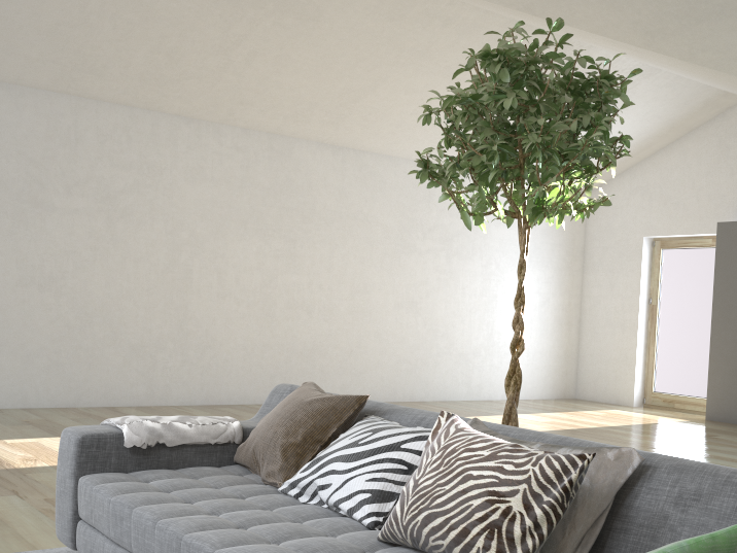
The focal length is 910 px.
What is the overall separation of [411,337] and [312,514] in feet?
26.1

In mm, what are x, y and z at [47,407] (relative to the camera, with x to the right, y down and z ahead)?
(-2822, 1161, 8242)

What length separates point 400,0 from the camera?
7.77 metres

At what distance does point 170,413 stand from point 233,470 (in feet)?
17.0

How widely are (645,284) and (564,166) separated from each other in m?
8.82

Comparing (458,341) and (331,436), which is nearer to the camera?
(331,436)

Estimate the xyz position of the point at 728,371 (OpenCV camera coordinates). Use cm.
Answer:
(399, 105, 984)

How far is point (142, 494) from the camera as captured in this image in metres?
2.74

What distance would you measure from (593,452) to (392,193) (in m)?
8.34

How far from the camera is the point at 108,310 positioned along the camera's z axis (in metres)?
8.56

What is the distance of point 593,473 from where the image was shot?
2.11 metres

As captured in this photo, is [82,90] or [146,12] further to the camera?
[82,90]

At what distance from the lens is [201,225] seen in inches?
357

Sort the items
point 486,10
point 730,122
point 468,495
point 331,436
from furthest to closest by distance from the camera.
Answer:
point 730,122
point 486,10
point 331,436
point 468,495

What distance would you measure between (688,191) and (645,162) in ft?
2.57

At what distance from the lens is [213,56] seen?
8.14 m

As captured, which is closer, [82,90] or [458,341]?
[82,90]

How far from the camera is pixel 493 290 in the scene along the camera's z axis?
11.2 meters

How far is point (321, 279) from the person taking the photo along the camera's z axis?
9.84 meters

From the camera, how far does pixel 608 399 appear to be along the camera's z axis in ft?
38.1

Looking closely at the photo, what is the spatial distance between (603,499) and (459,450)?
14.2 inches

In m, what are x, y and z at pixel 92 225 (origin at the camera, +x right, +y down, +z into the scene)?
(-2.48, -0.45, 8.49)

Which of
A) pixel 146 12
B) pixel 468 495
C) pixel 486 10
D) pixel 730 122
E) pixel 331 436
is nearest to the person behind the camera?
pixel 468 495
